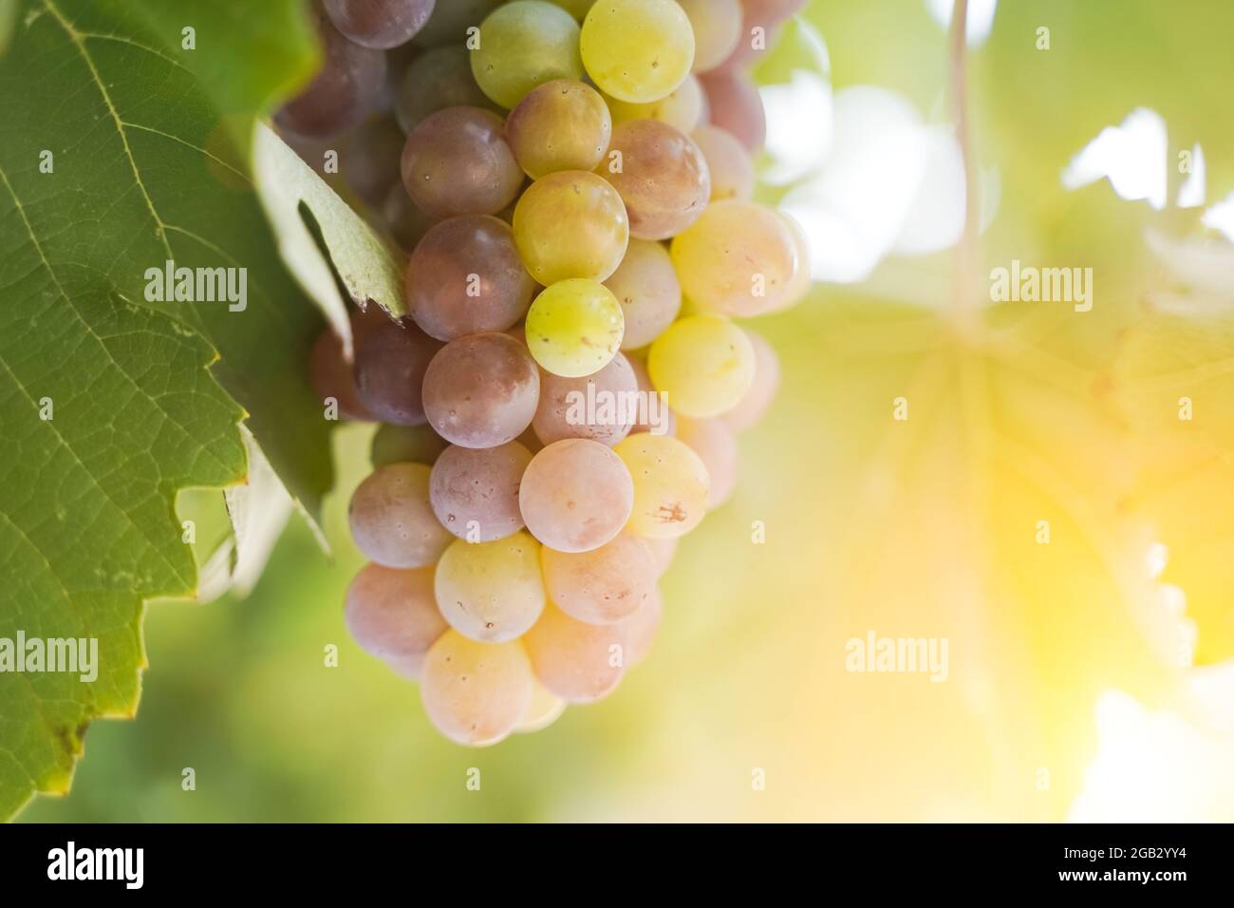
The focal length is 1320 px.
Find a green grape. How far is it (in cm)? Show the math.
Location: (737, 258)
Edge pixels: (674, 263), (797, 255)
Size in the image = √((797 - 674)² + (263 - 255)²) = 123 px
Real size ≈ 1.7 cm
Distance = focal length · real size / size in the image = 1320 · 1.7 / 123 = 18.2 cm
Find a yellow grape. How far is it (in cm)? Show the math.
Location: (664, 484)
Edge pixels: (648, 432), (679, 535)
Size in the image = √((679 - 648)² + (535 - 432)²) = 108 px
Real size ≈ 1.4 cm
Distance = focal length · real size / size in the image = 1320 · 1.4 / 108 = 17.1 cm
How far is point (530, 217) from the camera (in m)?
0.161
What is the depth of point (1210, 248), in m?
0.220
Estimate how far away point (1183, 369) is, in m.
0.210
